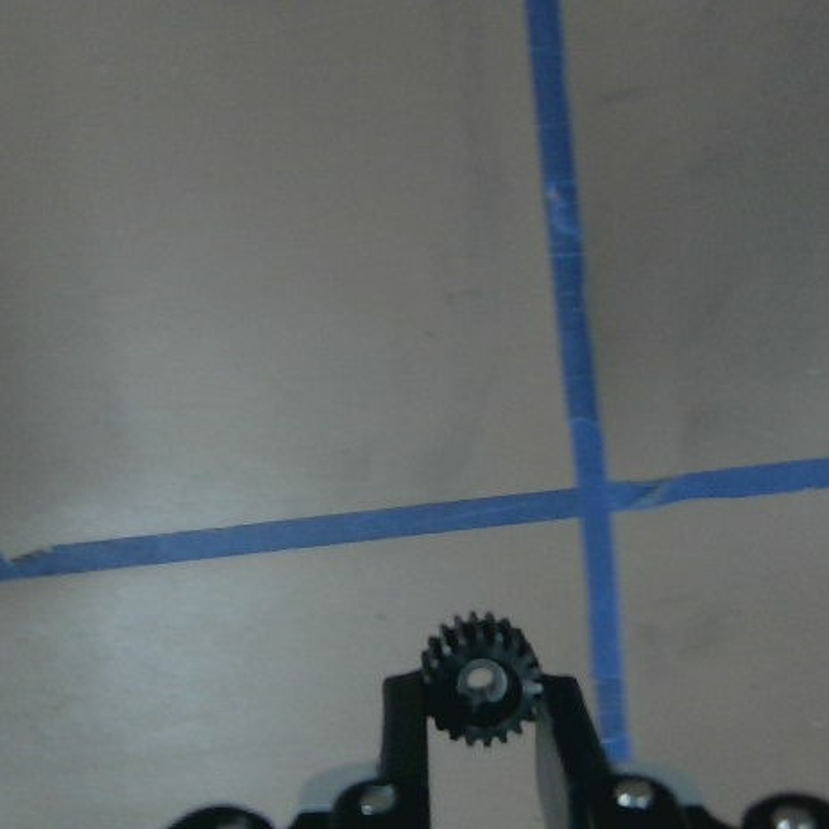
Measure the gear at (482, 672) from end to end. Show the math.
Physical size ≈ 2.2 cm
Endpoints: (482, 618), (482, 742)
Size in the image = 742 - 618 = 124 px
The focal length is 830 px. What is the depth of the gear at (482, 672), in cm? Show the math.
Depth = focal length · physical size / size in the image = 830 · 2.2 / 124 = 14.7 cm
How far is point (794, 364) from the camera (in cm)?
25.8
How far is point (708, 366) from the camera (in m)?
0.26
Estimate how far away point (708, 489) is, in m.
0.27
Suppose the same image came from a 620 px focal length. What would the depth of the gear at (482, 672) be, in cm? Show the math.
Depth = focal length · physical size / size in the image = 620 · 2.2 / 124 = 11.0 cm
